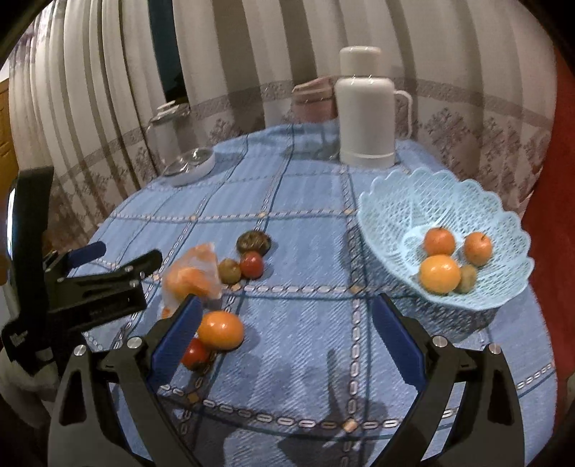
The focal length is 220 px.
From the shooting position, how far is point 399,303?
0.18 meters

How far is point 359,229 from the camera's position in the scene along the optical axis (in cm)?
27.1

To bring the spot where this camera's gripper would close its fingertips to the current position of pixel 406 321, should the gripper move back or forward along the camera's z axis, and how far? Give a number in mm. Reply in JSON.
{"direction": "back", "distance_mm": 48}

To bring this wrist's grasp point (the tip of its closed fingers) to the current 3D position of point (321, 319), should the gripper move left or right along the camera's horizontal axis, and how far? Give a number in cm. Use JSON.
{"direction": "right", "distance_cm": 3.2}

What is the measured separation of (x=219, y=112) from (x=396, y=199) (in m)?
0.58

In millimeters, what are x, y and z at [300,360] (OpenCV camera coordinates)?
(13, 103, 162)

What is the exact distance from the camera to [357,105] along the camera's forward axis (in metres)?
0.33

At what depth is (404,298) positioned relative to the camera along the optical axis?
185 millimetres

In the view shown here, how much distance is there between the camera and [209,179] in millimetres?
483

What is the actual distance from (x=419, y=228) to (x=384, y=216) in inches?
2.19

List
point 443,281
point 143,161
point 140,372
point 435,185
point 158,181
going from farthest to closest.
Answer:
point 143,161 > point 158,181 > point 435,185 > point 443,281 > point 140,372

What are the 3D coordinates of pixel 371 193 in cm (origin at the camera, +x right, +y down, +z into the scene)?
(10.1, -4.8, 24.2)

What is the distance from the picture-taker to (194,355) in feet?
0.52

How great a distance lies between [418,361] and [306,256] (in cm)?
19.5

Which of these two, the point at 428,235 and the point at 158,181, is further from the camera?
the point at 158,181

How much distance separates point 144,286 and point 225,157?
0.43 metres

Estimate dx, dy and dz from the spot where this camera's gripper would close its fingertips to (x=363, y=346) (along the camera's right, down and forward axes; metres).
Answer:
(0.064, 0.056, 0.030)

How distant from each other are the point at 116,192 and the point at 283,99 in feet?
2.67

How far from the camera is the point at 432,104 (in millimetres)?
427

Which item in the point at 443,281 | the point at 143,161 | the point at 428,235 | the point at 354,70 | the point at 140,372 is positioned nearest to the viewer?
the point at 140,372

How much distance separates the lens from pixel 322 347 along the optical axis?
0.17 m

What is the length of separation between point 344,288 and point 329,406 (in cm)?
11.5

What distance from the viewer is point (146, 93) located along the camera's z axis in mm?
513

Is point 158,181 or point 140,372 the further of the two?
point 158,181

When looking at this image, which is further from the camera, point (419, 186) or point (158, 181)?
point (158, 181)

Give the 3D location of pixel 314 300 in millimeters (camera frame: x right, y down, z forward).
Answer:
(29, 63, 207)

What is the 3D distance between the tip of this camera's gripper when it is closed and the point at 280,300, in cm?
8.9
